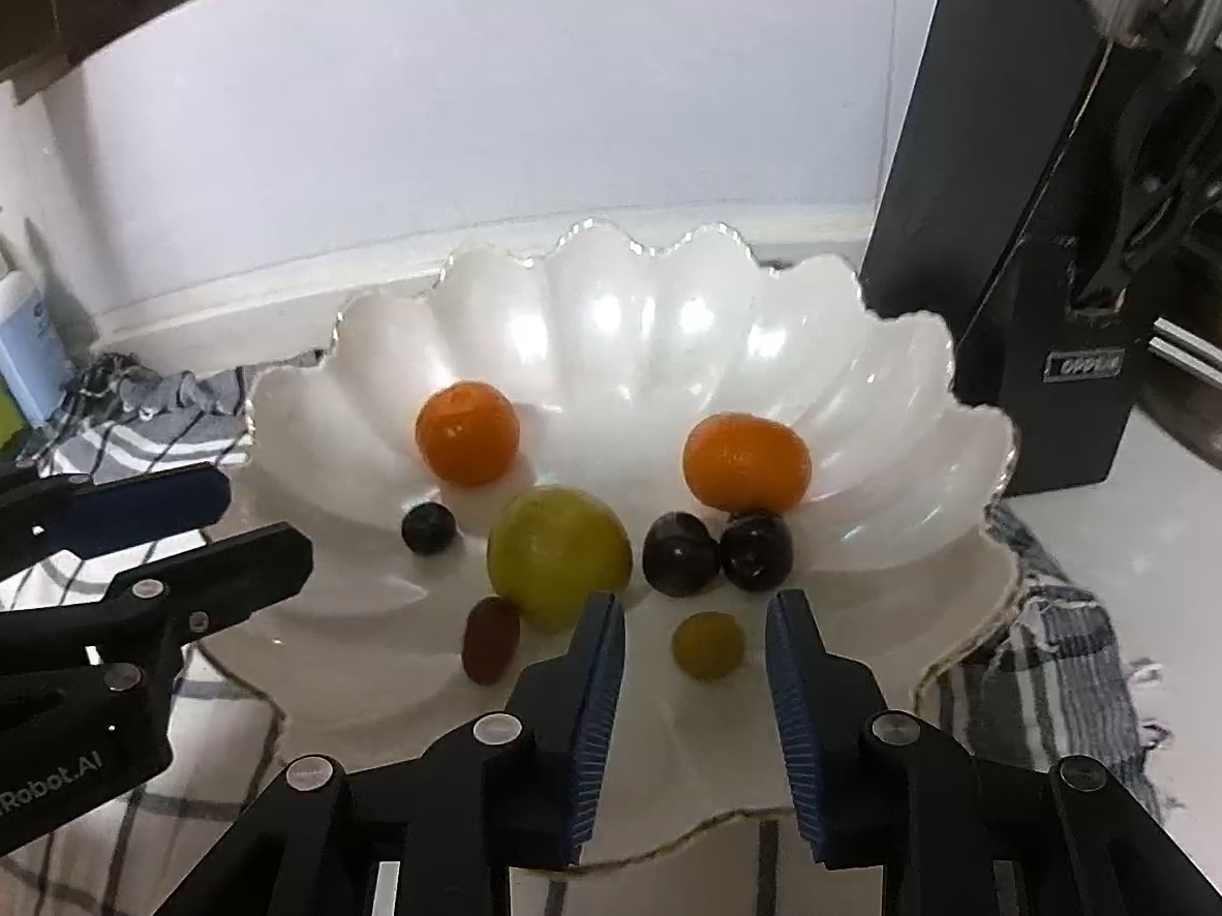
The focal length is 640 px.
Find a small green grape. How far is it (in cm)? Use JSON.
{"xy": [708, 645], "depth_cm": 18.8}
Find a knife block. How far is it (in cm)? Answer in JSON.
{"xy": [996, 304], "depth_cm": 21.3}
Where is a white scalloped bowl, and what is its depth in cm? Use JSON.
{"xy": [902, 387], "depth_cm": 24.0}
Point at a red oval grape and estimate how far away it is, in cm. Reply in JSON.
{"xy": [490, 640], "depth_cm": 18.4}
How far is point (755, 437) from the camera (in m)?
0.222
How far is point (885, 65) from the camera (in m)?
0.307
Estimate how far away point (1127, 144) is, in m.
0.139
